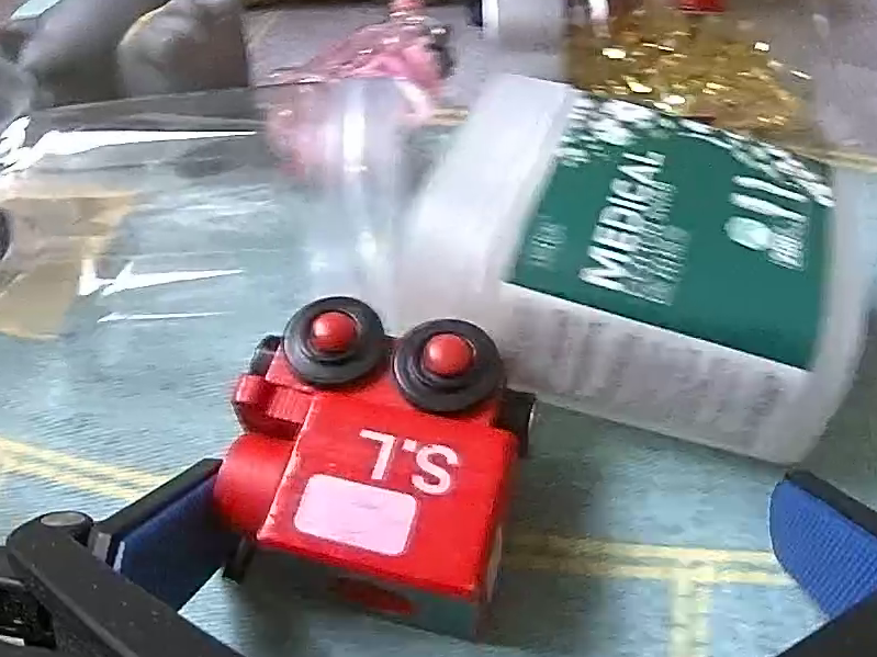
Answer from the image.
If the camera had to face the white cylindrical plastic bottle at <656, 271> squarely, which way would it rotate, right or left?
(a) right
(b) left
(a)
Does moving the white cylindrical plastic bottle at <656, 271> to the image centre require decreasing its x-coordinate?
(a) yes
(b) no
(a)
